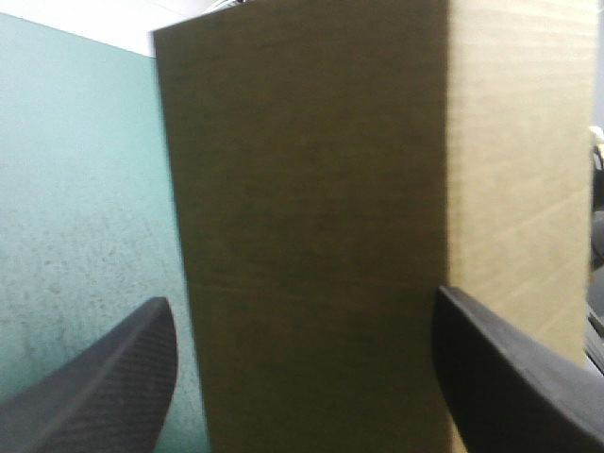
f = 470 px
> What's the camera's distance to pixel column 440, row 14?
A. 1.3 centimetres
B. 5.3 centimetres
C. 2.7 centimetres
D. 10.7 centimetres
D
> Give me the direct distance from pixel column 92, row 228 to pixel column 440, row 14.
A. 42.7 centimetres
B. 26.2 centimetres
A
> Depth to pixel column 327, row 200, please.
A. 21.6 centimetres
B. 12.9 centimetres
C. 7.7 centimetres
B
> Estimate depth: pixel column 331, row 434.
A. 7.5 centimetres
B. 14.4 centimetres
B
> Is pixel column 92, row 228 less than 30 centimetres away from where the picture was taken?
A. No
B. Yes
A
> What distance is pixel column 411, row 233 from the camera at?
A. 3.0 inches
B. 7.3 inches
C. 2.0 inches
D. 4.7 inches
D
